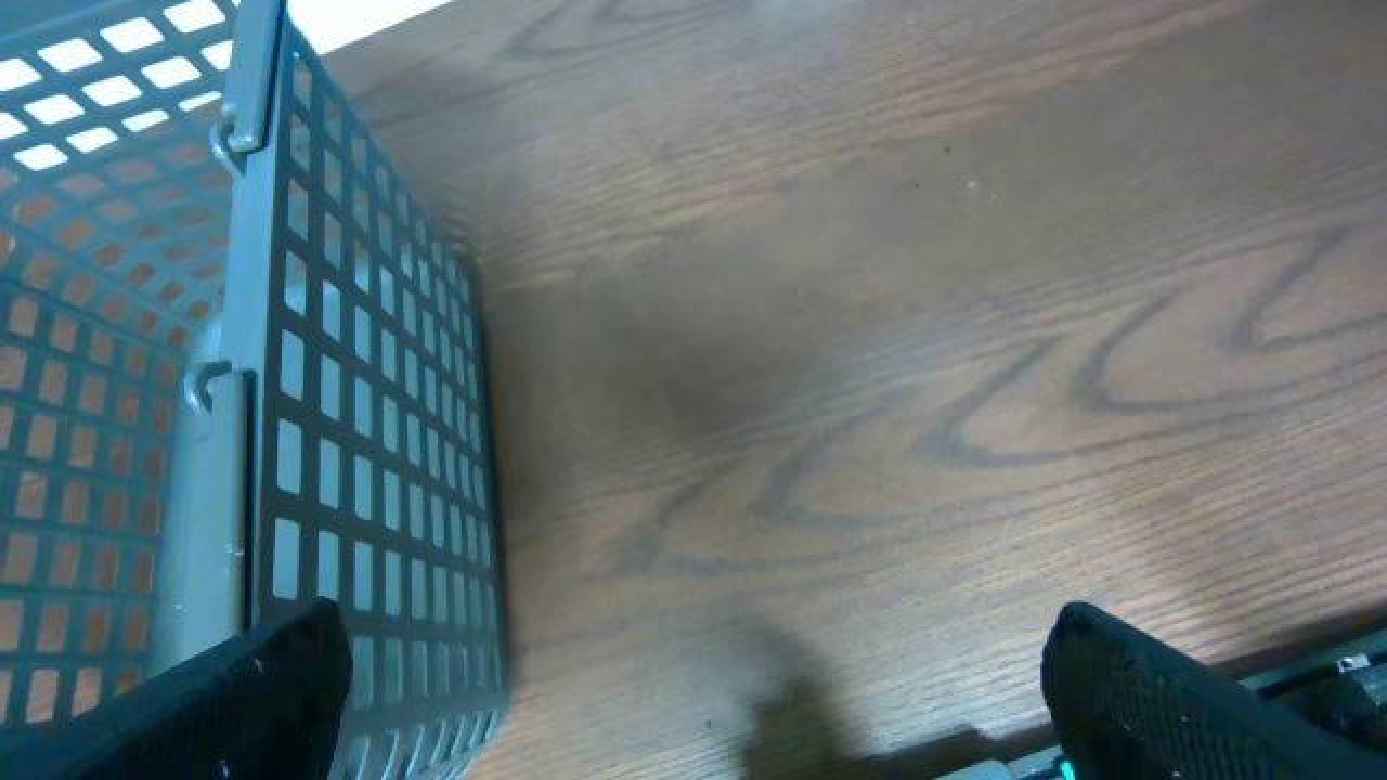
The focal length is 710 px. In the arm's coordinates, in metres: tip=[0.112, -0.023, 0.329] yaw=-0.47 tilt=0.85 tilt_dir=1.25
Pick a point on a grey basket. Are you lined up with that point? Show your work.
Grey basket: at (248, 432)
Where the gripper would land if lowered straight down: (797, 668)
Gap right in the picture ≈ -0.144 m
Gap up in the picture ≈ 0.060 m
Picture right, in the arm's axes = (cos(yaw), sin(yaw)) = (cos(-0.47), sin(-0.47)) = (0.892, -0.453)
Picture up, in the arm's axes = (-sin(yaw), cos(yaw)) = (0.453, 0.892)
Move = gap right × picture right + gap up × picture up = -0.144 × (0.892, -0.453) + 0.060 × (0.453, 0.892) = (-0.101, 0.119) m
New position = tip + move = (0.112, -0.023) + (-0.101, 0.119) = (0.011, 0.096) m
Distance to move = √((-0.101)² + 0.119²) = 0.156 m
Lined up (within 0.02 m)? 0.156 ≥ 0.02, so no
